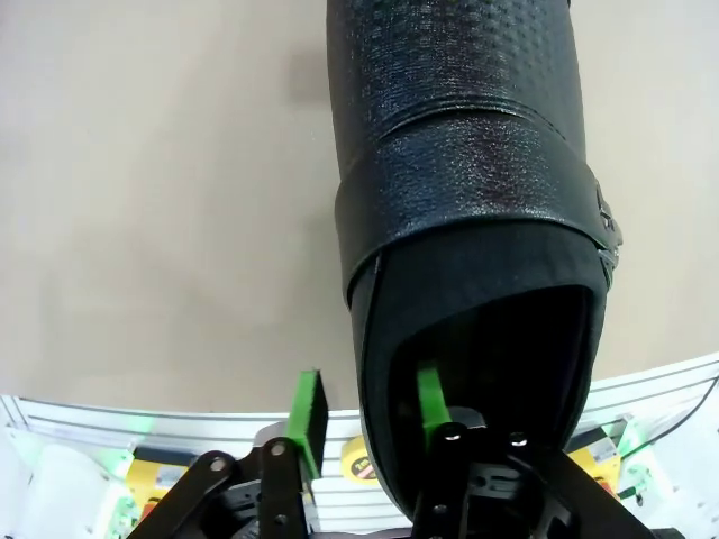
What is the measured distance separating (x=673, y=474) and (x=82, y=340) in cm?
61.4

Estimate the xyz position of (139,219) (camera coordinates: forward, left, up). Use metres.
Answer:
(0.157, 0.095, 0.025)

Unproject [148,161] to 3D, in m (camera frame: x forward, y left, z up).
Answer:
(0.148, 0.087, 0.047)

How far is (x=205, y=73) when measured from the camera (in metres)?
0.14

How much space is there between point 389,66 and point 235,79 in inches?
3.12

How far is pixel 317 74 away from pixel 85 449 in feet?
1.67

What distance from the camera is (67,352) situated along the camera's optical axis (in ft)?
0.60

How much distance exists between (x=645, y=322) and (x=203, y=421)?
39.8 cm

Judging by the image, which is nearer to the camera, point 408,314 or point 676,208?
point 408,314

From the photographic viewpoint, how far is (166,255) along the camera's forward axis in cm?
16.5

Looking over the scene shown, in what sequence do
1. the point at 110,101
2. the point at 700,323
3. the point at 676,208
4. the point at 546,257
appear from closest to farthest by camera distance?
the point at 546,257 < the point at 110,101 < the point at 676,208 < the point at 700,323

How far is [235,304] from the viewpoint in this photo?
176 mm

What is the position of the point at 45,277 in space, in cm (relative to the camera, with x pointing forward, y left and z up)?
(16.6, 16.2, -0.1)

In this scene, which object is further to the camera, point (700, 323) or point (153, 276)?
point (700, 323)

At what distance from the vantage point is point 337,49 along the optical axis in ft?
0.30

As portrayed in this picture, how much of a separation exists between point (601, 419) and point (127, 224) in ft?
1.66

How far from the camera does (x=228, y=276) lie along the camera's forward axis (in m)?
0.17

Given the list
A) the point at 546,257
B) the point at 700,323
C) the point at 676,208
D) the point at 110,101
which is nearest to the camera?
the point at 546,257

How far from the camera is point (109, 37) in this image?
4.89 inches

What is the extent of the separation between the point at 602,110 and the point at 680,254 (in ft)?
0.32

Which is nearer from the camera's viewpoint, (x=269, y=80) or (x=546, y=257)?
(x=546, y=257)

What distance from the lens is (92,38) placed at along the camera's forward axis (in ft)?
0.40

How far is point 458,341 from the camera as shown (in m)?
0.13
